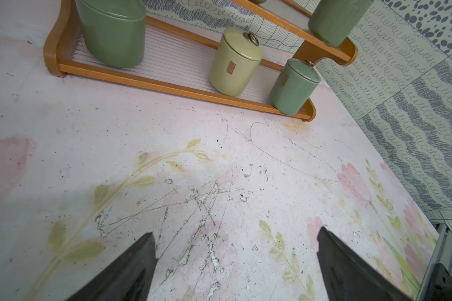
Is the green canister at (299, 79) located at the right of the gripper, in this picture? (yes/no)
Yes.
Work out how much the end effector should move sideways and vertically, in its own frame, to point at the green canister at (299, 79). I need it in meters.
Right 0.119 m, up 0.048 m.
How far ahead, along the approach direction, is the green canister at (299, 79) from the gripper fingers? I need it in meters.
0.285 m.
